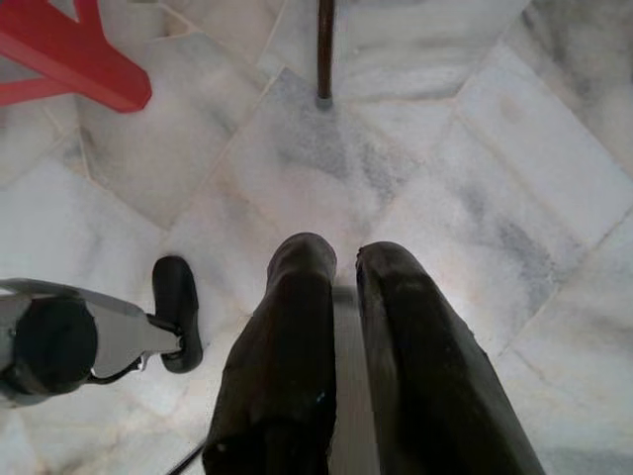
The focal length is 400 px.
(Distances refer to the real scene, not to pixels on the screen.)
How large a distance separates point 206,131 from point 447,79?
39.0 cm

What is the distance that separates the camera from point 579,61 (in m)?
0.600

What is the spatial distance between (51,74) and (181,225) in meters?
0.266

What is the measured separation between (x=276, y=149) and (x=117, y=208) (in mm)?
283

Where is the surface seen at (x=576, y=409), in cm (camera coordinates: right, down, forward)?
(40.9, 27.3, 61.7)

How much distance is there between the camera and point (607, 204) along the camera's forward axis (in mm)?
604

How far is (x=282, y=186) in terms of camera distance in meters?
0.641

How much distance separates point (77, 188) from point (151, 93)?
0.665 ft

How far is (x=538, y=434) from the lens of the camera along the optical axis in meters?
0.625

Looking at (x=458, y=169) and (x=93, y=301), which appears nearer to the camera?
(x=93, y=301)

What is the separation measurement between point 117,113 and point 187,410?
50.5 centimetres

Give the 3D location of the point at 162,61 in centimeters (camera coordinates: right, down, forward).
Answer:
(-24.7, -28.1, 65.3)

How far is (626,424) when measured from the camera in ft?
1.997

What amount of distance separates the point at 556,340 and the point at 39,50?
80.7 cm

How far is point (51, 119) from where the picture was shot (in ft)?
2.202

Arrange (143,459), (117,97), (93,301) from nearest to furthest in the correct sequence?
(93,301) → (117,97) → (143,459)

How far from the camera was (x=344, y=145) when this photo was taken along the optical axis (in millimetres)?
631

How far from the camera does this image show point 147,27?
653 millimetres

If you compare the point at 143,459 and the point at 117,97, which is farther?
the point at 143,459

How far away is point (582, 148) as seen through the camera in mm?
605

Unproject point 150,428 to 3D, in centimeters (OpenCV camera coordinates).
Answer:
(-27.3, 32.8, 66.9)

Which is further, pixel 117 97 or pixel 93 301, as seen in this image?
pixel 117 97

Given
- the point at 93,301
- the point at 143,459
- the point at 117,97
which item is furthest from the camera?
the point at 143,459
